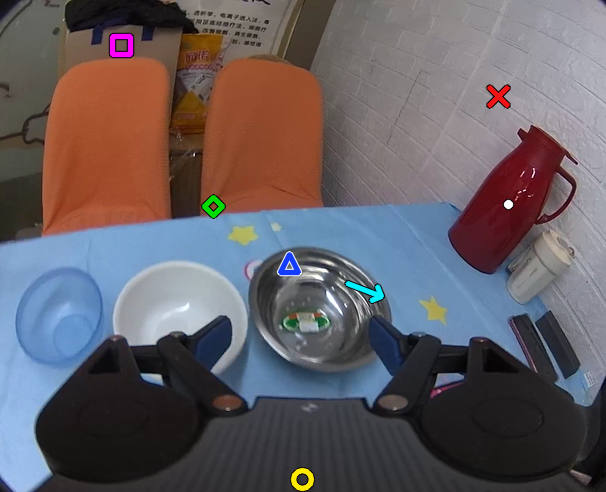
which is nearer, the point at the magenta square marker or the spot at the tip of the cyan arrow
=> The spot at the tip of the cyan arrow.
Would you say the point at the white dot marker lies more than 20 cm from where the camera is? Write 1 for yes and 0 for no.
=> 1
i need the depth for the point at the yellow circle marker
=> 3.8 cm.
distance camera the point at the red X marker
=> 46.8 cm.
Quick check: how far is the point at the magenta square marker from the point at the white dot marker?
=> 110.9 cm.
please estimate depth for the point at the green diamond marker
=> 75.2 cm.
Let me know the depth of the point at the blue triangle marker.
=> 29.8 cm.
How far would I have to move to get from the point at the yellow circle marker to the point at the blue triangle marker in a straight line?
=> 26.2 cm.
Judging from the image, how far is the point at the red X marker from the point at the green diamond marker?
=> 79.0 cm.
